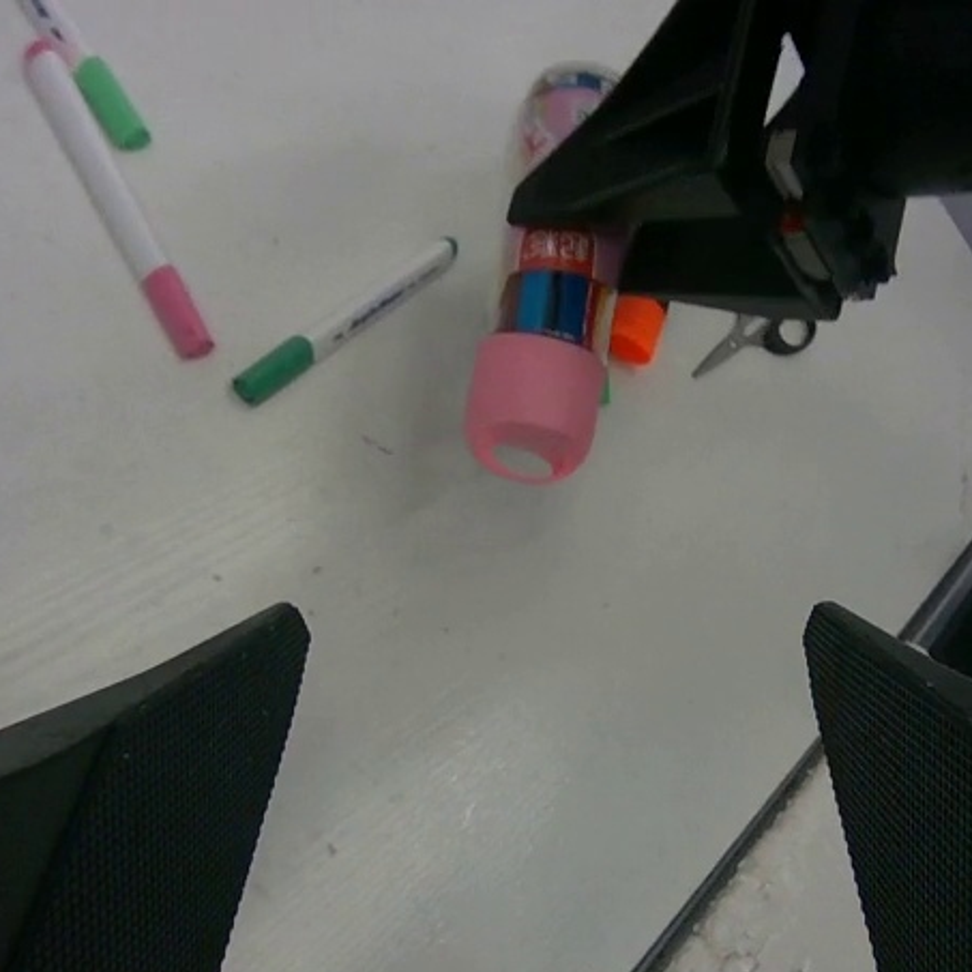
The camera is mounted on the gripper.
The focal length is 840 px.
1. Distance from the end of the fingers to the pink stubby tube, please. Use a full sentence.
The pink stubby tube lies roughly 12.3 cm from the fingertips.
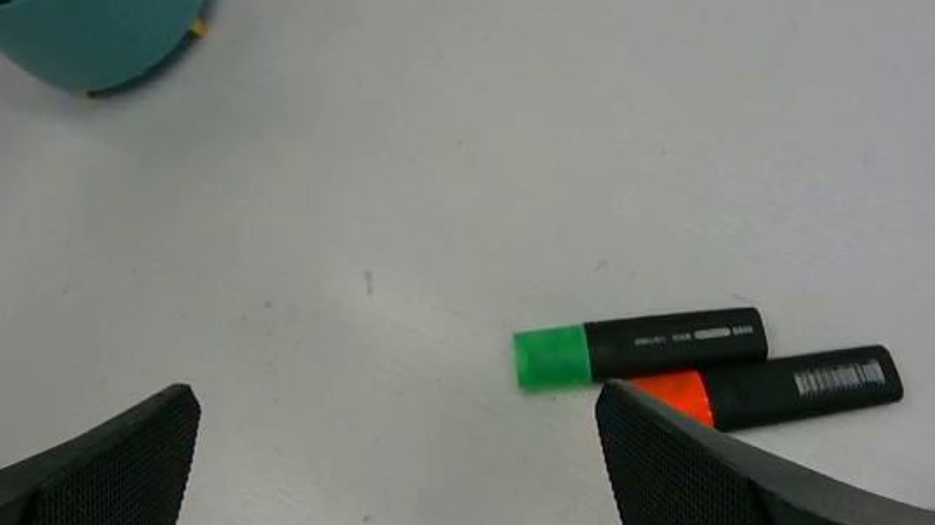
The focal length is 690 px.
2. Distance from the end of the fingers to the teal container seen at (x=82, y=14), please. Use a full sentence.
The teal container lies roughly 33.0 cm from the fingertips.
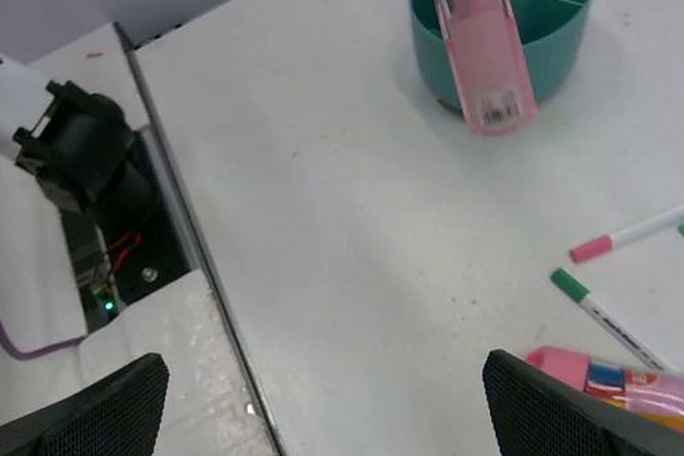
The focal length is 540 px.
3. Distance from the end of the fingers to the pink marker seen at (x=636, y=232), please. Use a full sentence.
The pink marker seen at (x=636, y=232) lies roughly 37.4 cm from the fingertips.
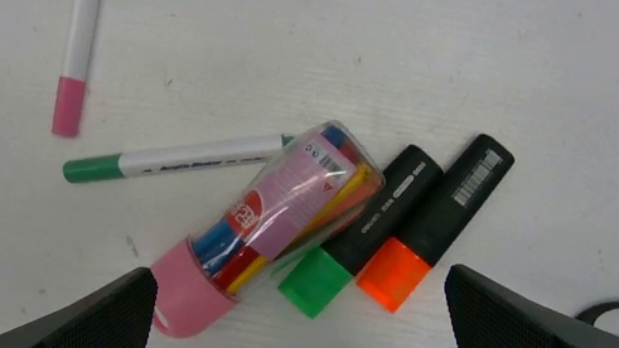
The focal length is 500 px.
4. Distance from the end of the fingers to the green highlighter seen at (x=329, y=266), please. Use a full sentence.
The green highlighter seen at (x=329, y=266) lies roughly 10.7 cm from the fingertips.
